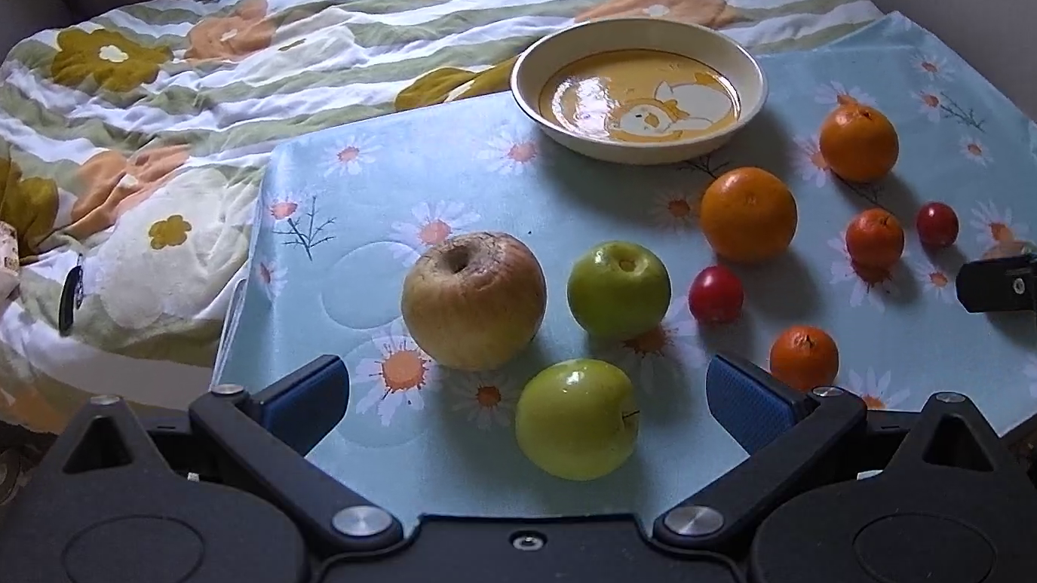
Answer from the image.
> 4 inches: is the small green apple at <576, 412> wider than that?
no
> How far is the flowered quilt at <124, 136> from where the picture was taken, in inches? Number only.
35.1
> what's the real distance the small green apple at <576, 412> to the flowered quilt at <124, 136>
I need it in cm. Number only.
108.9
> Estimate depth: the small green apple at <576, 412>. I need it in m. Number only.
0.226
